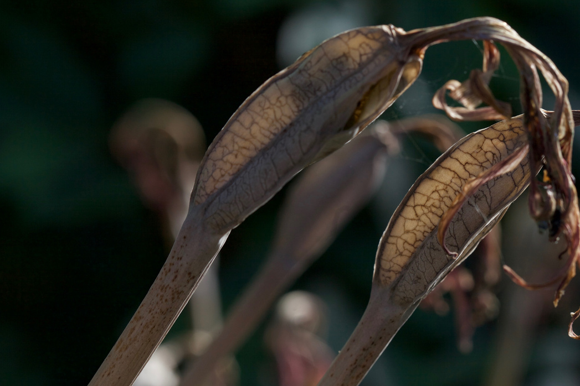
As the crow flies, the dried seed pod at (x=302, y=118) to the point at (x=326, y=122) is 4 millimetres.
As the crow flies, the point at (x=400, y=261) to the point at (x=114, y=379) is 45 millimetres.
Measured from the camera, the dried seed pod at (x=302, y=118) is 159 millimetres away.
The distance between the lens and the point at (x=326, y=122) is 158 millimetres.
In this image, the depth of the point at (x=114, y=379) is roughly 156 millimetres.
The point at (x=383, y=46) lies at roughly 157 millimetres from the camera.
Measured from the camera, the point at (x=400, y=261) is 166 millimetres away.
